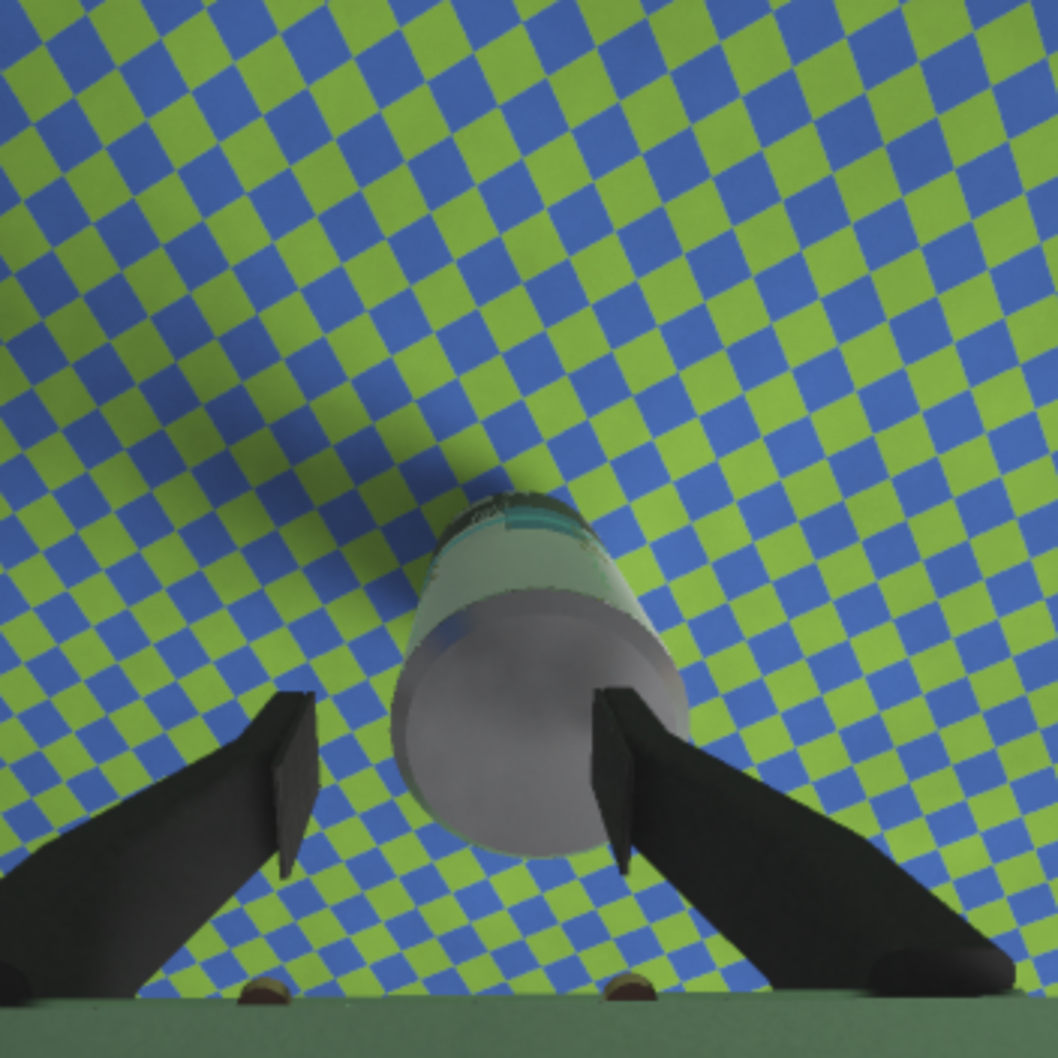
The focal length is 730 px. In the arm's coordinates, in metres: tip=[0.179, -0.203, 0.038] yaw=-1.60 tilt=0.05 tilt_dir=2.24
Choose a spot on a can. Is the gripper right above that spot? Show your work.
Can: pixel (521, 677)
Going straight down, the gripper lands at: (457, 712)
Error right in the image ≈ 0.014 m
Error up in the image ≈ 0.008 m
Image right, in the arm's axes = (cos(yaw), sin(yaw)) = (cos(-1.60), sin(-1.60)) = (-0.029, -1.000)
Image up, in the arm's axes = (-sin(yaw), cos(yaw)) = (1.000, -0.029)
Move = error right · image right + error up · image up = 0.014 · (-0.029, -1.000) + 0.008 · (1.000, -0.029) = (0.008, -0.014) m
Target = tip + move = (0.179, -0.203) + (0.008, -0.014) = (0.187, -0.217) m
Length of the move = √(0.008² + (-0.014)²) = 0.016 m
Lined up (within 0.02 m)? 0.016 < 0.02, so yes
